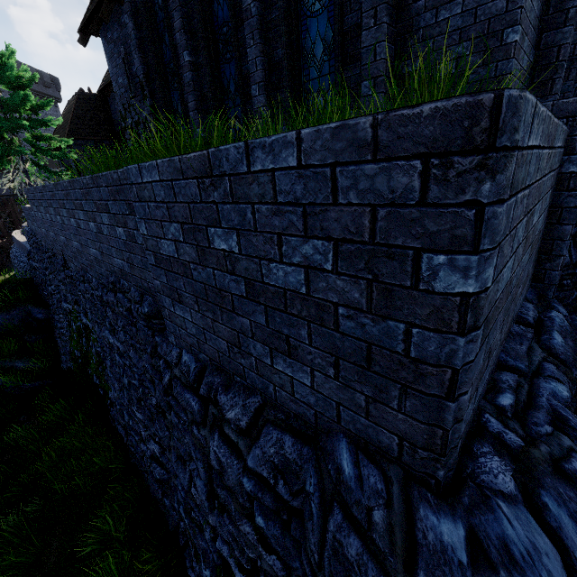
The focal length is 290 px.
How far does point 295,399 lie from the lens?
2.32 metres

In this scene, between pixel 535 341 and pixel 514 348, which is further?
pixel 535 341

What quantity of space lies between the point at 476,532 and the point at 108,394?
7.93 metres

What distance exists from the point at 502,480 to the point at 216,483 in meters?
2.82

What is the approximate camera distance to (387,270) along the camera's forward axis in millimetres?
1400

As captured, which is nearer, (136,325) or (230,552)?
(230,552)

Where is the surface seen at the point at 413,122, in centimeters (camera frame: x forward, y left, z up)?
(112, -49, 65)

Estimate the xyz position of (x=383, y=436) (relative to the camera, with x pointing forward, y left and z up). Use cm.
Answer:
(178, -59, -91)

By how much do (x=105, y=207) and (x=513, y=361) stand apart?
17.8ft

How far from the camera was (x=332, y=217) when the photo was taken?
1.52m

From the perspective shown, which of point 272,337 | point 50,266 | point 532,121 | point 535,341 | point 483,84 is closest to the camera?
point 532,121

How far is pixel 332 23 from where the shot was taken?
5.68 metres

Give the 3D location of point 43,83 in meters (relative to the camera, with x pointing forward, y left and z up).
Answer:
(40.56, 34.41, 28.84)

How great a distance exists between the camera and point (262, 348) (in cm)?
241

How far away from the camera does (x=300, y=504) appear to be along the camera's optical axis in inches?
87.4

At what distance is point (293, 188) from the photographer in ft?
5.37

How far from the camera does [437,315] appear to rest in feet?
4.27

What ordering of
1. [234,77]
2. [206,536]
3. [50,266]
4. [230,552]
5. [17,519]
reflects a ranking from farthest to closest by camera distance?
[50,266] → [234,77] → [17,519] → [206,536] → [230,552]

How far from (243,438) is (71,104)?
27466 millimetres

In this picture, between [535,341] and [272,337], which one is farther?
[535,341]

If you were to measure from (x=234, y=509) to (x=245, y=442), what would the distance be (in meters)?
0.95

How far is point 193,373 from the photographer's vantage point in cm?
342

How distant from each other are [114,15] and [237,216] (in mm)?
14549
